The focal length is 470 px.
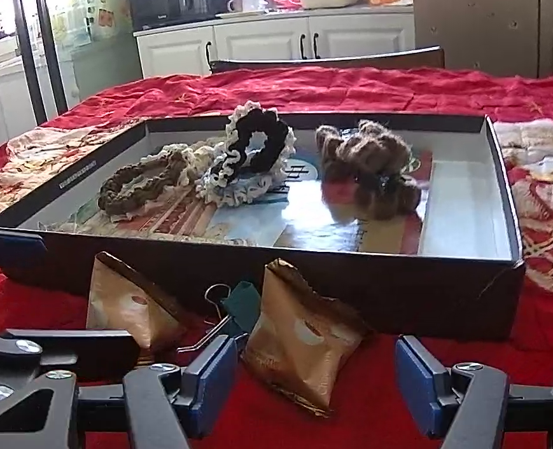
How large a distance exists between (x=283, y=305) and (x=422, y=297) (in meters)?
0.06

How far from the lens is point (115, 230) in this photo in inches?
12.55

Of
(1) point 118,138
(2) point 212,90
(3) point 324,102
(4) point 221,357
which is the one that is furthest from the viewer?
(2) point 212,90

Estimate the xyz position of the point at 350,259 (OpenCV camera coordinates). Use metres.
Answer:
(0.030, 0.014, 0.191)

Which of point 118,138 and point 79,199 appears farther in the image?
point 118,138

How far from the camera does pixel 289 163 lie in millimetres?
382

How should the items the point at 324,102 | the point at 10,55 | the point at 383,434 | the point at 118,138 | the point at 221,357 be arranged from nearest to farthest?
1. the point at 221,357
2. the point at 383,434
3. the point at 118,138
4. the point at 324,102
5. the point at 10,55

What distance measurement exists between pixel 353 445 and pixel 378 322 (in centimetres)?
6.1

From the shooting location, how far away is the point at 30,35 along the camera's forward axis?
1.73 m

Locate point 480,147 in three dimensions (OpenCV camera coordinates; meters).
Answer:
(0.159, -0.061, 0.343)

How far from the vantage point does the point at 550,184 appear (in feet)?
1.00

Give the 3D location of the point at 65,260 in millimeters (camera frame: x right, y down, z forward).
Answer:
(-121, 20, 253)

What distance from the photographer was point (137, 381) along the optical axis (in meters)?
0.09

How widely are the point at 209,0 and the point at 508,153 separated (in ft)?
6.30

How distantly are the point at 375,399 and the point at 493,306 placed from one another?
6.2 cm

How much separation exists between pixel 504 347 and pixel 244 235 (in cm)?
16.6

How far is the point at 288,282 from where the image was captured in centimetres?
18.1

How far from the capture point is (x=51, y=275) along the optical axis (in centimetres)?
26.6

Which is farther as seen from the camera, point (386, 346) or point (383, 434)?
point (386, 346)

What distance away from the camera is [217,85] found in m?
0.70

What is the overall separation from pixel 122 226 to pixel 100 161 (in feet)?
0.33

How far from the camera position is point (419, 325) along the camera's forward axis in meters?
0.20

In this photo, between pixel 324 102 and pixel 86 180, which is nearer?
pixel 86 180
